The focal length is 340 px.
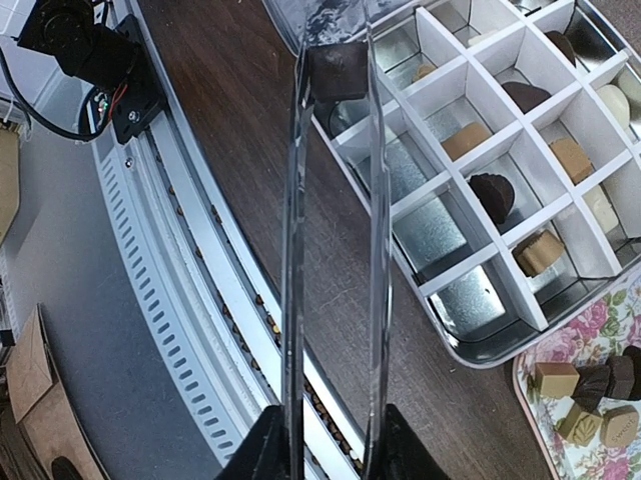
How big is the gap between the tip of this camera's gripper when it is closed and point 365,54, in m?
0.117

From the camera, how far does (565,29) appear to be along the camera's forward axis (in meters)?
0.154

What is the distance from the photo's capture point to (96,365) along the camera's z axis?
0.964 feet

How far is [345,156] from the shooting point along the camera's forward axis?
180 mm

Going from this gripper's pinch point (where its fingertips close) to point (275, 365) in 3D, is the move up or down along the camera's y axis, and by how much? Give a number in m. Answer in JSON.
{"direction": "down", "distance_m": 0.036}

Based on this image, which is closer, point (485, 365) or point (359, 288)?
point (485, 365)

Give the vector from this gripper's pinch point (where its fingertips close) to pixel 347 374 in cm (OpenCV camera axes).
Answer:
(1.3, 3.5, 11.9)

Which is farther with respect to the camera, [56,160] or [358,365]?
[56,160]

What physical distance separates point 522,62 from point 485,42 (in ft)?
0.146

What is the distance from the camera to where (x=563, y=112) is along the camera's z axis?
0.523ft

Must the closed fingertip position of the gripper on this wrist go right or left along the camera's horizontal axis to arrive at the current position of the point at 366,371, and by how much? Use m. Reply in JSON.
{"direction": "right", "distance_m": 0.025}

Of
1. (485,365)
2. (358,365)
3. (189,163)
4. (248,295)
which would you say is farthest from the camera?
(189,163)

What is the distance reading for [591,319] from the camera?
156mm

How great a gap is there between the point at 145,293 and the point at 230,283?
0.095m

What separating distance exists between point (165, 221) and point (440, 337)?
0.765 ft

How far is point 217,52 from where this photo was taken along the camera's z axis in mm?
274

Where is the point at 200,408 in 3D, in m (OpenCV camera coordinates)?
(-0.102, 0.141, 0.243)

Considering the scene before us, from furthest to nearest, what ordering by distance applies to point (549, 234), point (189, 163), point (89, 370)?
point (89, 370)
point (189, 163)
point (549, 234)

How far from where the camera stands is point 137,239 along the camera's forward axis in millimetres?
280

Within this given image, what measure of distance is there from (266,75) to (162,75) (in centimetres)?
13.4

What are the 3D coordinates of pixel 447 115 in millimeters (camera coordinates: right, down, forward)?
(77, -77, 196)

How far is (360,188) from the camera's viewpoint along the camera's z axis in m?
0.163

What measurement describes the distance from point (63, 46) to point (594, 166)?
420mm

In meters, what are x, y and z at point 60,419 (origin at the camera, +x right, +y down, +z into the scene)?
(-0.359, 0.247, 0.317)

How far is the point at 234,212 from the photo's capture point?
0.249 meters

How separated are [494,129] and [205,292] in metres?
0.233
